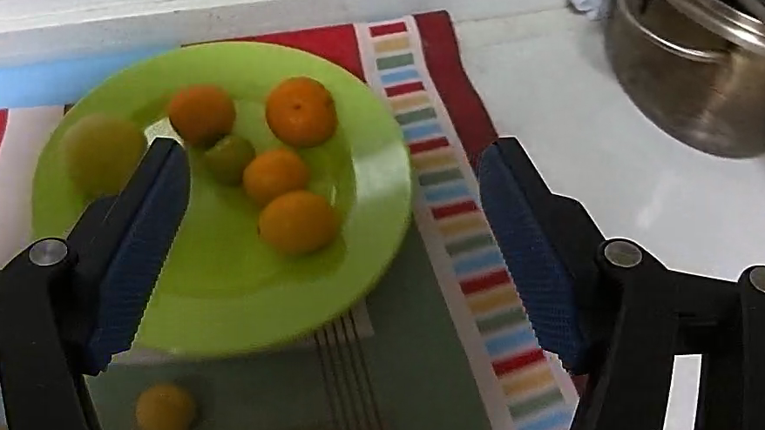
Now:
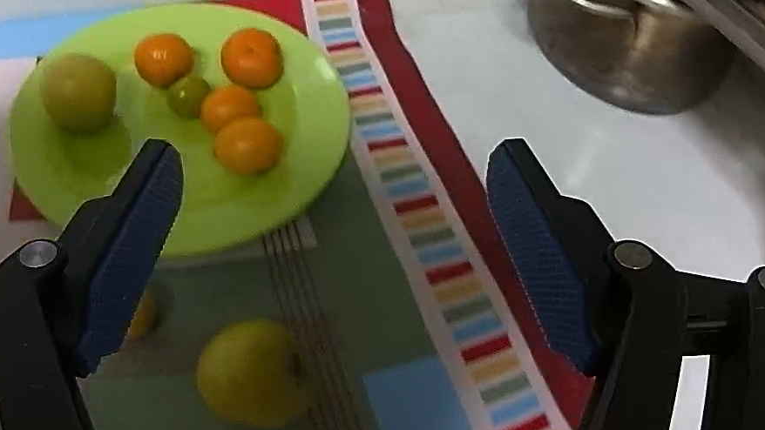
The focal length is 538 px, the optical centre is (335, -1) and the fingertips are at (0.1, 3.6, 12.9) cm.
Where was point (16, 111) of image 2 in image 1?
[41, 170]
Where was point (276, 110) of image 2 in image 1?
[329, 175]
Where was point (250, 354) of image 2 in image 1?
out of view
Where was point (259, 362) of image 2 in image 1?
out of view
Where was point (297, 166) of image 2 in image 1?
[353, 244]
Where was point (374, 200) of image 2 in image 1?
[438, 277]
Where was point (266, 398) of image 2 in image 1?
out of view
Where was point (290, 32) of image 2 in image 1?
[344, 76]
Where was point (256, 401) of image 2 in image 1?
out of view
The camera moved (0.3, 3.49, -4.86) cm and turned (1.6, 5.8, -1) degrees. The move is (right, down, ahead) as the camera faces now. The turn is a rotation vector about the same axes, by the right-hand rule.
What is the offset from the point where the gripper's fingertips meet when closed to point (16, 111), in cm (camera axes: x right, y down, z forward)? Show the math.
Same point in image 1: (41, 170)
Lens distortion: too large to triangulate
Depth ≈ 29.7 cm
Right of the camera ≈ -20.5 cm
Down from the camera ≈ 7.2 cm
Offset = (right, down, depth) - fingertips = (-20.5, 7.2, 29.7) - (0.1, 3.6, 12.9) = (-20.6, 3.6, 16.8) cm
Between the fingers? no
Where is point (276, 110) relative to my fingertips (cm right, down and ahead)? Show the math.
Same point in image 1: (329, 175)
Lens distortion: small
With the camera's turn undone = (329, 175) rotated by (-1.6, -5.8, 1) degrees = (271, 192)
Parallax in y = 192 - 110 = 82 px
Pixels from centre = 192 - (-1) = 193 px
Depth = (focal length * move down - pixels from centre * move ahead) / parallax = (538 * 3.49 - 193 * (-4.86)) / 82 = (1877.62 - (-937.98)) / 82 = 2815.6 / 82 = 34.3 cm
Right of the camera = (x - centre x) * depth / focal length = (276 - 335) * 34.3 / 538 = -3.8 cm
Down from the camera = (y - centre y) * depth / focal length = (110 - (-1)) * 34.3 / 538 = 7.1 cm
Offset = (right, down, depth) - fingertips = (-3.8, 7.1, 34.3) - (0.1, 3.6, 12.9) = (-3.9, 3.5, 21.4) cm
Between the fingers? no
